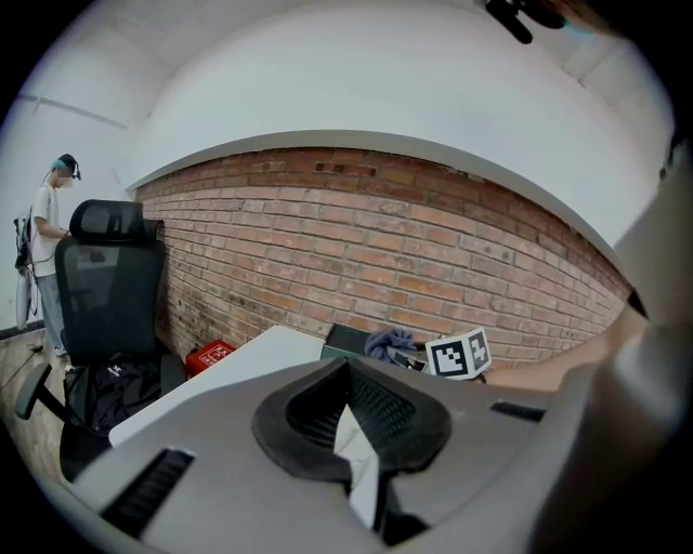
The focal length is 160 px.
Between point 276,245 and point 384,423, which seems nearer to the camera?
point 384,423

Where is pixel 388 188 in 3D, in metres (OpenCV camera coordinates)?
(0.141, -0.299, 0.505)

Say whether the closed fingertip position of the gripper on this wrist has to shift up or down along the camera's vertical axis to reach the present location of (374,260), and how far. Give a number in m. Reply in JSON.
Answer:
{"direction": "up", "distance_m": 0.109}

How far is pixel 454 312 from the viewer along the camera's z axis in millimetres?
503

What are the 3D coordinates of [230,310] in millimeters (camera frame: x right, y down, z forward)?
(-557, 159, 679)

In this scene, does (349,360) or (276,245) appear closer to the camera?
(349,360)

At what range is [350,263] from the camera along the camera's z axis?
21.80 inches

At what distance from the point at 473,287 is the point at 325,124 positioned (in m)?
0.710

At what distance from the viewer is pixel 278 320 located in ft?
2.064

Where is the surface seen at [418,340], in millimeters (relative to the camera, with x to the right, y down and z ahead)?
(256, 226, 534)

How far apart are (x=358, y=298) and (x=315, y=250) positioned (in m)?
0.228

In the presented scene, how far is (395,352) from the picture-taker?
1.009ft

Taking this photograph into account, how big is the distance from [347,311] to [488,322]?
0.534 metres

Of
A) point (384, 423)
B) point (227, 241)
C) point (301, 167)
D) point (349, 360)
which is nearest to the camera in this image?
point (384, 423)

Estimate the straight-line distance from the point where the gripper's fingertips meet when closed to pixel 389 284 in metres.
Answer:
0.448

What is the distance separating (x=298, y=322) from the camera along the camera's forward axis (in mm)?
613

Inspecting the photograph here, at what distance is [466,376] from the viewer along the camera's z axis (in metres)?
0.180

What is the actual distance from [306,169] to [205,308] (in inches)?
34.31

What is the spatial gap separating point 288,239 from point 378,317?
0.435 metres

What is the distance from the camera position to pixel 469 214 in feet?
1.517

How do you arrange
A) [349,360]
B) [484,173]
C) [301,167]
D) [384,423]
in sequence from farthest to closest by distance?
[301,167] → [484,173] → [349,360] → [384,423]

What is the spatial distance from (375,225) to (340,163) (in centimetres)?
26.7

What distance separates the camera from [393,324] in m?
0.545

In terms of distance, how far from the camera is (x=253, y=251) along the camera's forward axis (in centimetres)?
62.3

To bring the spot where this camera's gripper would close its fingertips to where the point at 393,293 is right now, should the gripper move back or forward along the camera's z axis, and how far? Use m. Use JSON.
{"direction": "forward", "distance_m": 0.426}

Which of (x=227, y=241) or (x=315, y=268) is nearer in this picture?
(x=315, y=268)

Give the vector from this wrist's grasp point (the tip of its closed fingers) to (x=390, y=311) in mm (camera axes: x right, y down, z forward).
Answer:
(142, 64, 433)
